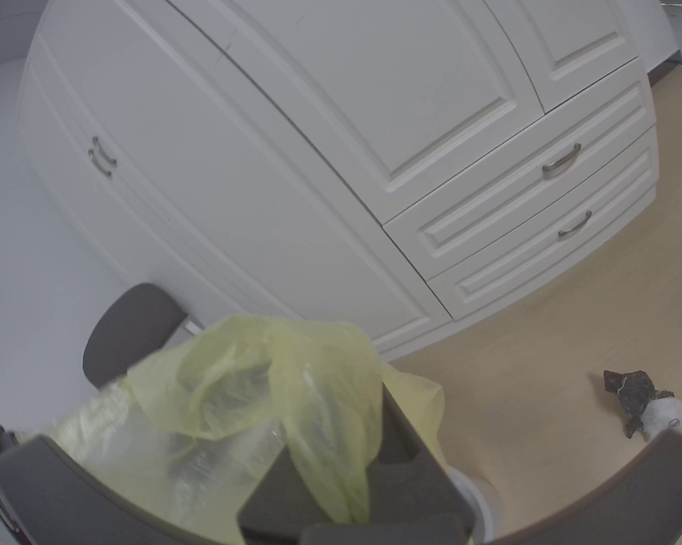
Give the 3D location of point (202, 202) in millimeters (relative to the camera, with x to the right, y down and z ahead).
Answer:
(-305, -149, 439)

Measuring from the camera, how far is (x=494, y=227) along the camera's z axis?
1.364 ft

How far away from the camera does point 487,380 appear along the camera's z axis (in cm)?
49.2

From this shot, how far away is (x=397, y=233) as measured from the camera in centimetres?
44.8

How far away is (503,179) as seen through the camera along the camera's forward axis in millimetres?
355

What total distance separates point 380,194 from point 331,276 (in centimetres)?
22.4

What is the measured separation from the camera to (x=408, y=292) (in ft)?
1.79

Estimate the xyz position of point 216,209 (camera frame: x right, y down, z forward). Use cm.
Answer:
(-27.3, -13.4, 44.8)

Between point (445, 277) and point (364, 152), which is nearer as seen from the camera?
point (364, 152)

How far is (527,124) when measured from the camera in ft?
0.94

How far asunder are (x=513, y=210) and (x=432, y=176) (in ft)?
0.65

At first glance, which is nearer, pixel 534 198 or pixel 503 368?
pixel 534 198

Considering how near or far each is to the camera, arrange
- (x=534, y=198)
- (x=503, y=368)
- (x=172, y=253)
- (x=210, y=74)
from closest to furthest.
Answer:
(x=210, y=74)
(x=534, y=198)
(x=503, y=368)
(x=172, y=253)

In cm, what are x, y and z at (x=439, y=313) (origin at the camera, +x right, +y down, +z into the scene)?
(26.9, 11.5, 58.8)

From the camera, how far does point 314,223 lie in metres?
0.45

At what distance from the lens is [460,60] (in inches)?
9.69

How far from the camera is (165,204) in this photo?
17.51 inches

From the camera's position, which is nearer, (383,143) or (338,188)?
(383,143)

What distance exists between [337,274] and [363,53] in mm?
438

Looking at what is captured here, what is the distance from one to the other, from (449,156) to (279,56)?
0.34 meters

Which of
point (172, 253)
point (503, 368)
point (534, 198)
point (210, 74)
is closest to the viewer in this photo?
point (210, 74)

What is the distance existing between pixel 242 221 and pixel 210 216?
80 millimetres

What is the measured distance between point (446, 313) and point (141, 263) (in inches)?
36.30
